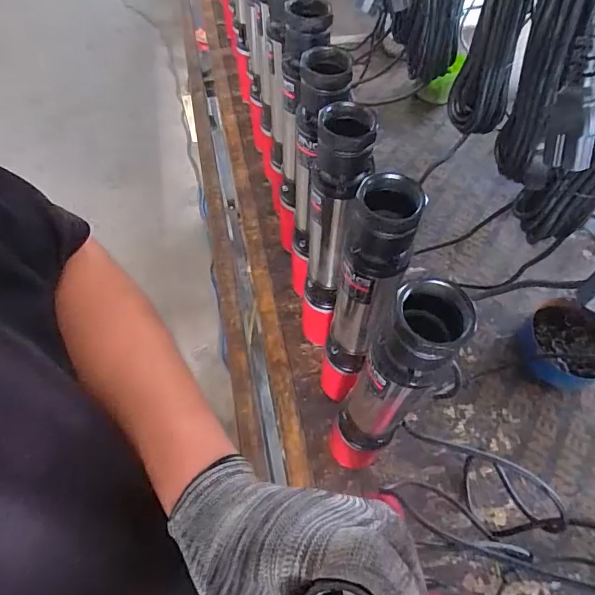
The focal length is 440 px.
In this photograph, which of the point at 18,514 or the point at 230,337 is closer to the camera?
the point at 18,514

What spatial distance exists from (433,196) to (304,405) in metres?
0.539

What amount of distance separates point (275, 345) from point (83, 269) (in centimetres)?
44.1

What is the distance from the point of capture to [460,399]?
2.353 feet

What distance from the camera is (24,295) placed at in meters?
0.272

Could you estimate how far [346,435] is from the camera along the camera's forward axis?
1.803ft

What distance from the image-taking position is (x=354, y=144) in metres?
0.393

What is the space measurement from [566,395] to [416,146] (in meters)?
0.612

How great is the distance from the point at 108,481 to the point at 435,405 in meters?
0.540

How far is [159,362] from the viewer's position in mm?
347

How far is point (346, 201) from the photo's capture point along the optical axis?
44.3 centimetres

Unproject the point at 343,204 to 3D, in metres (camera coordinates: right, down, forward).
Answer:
(0.048, -0.096, 0.448)

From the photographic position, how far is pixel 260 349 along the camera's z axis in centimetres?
142.2

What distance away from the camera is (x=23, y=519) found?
0.216 m

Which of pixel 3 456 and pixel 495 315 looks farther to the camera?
pixel 495 315

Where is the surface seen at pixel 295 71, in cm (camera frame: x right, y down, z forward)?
(-0.2, -28.6, 53.9)

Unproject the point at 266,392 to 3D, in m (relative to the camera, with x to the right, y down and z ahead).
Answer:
(-0.093, 0.284, 1.335)

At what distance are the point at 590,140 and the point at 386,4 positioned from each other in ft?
1.165

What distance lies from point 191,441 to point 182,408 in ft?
0.082

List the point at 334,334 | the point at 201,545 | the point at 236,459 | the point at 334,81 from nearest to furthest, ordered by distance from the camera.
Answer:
the point at 201,545, the point at 236,459, the point at 334,81, the point at 334,334

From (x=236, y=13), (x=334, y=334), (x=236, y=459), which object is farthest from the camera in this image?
(x=236, y=13)

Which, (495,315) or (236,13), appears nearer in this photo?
(495,315)

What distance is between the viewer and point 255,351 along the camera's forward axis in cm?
142.3
